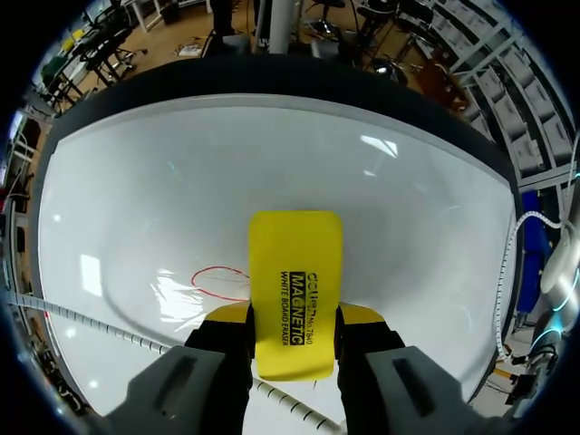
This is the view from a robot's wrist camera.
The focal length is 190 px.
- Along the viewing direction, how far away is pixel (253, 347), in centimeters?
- about 8.0cm
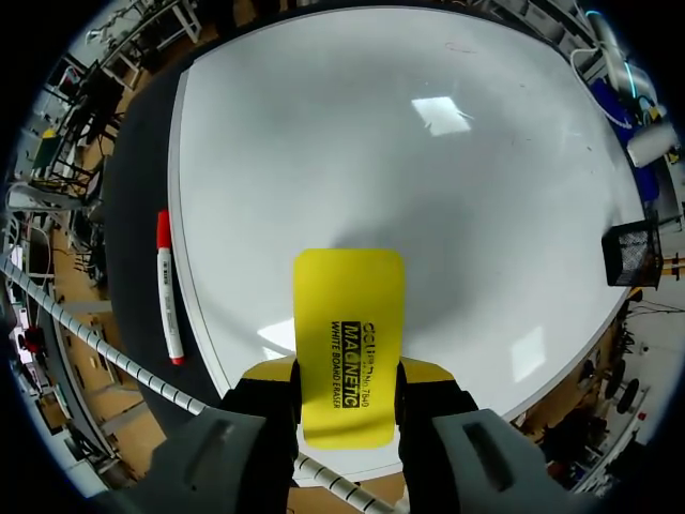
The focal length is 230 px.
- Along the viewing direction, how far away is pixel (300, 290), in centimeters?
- about 8.8cm
